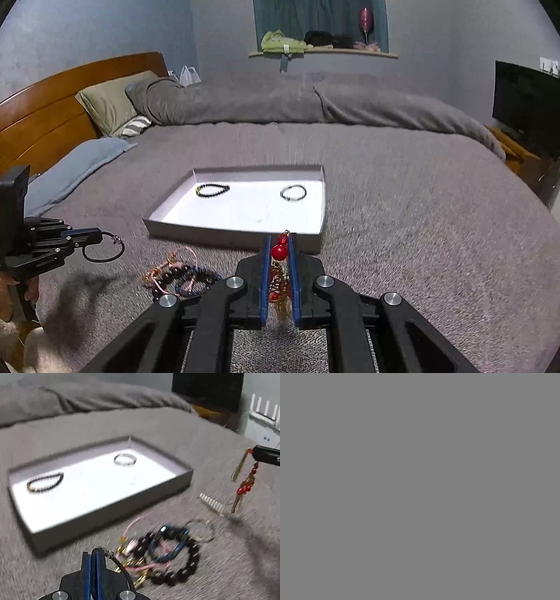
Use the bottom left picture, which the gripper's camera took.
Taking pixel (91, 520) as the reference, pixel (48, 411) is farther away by 45 cm.
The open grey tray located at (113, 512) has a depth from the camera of 25 cm.
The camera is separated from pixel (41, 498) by 29 cm.
